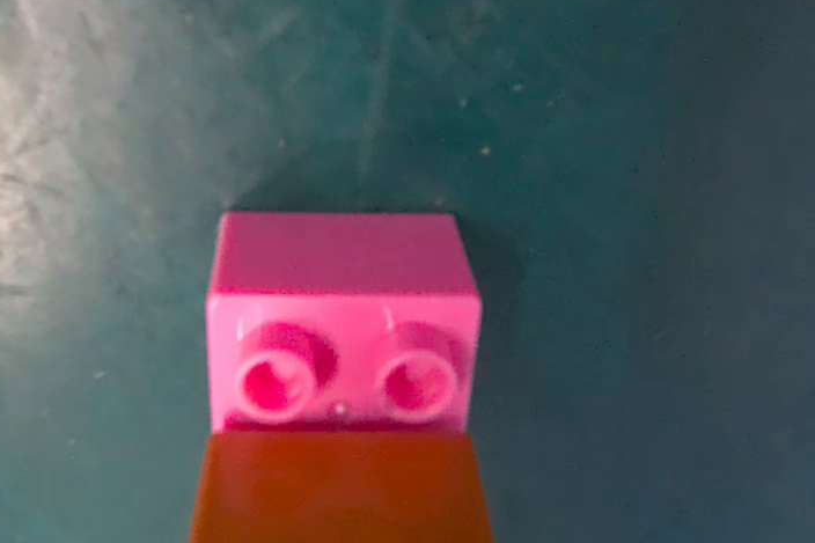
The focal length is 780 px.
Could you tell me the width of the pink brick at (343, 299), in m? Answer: about 0.031 metres
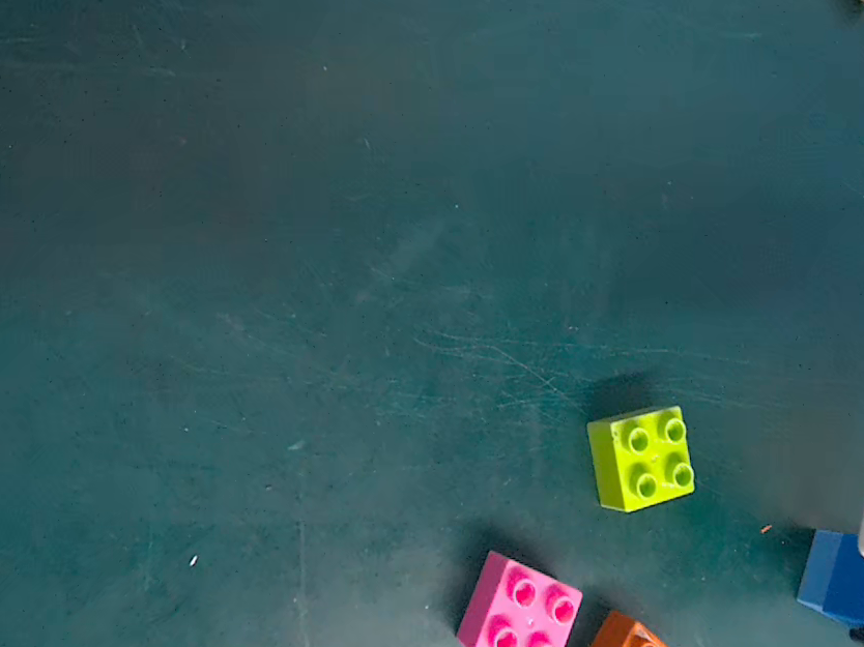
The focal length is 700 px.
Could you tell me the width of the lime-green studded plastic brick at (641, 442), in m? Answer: about 0.035 metres
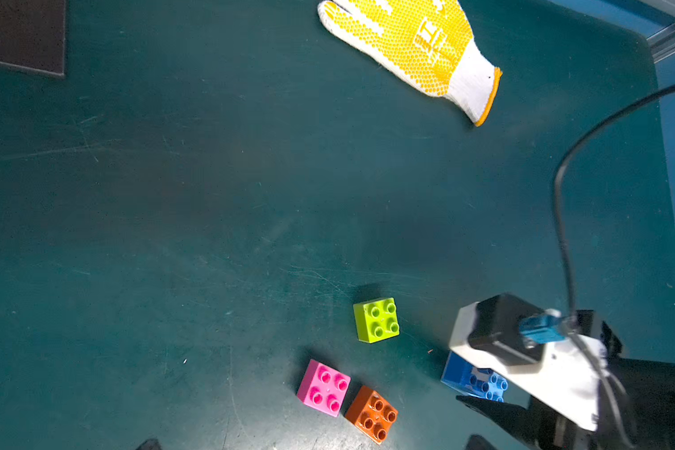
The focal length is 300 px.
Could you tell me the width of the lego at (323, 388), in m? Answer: about 0.036 metres
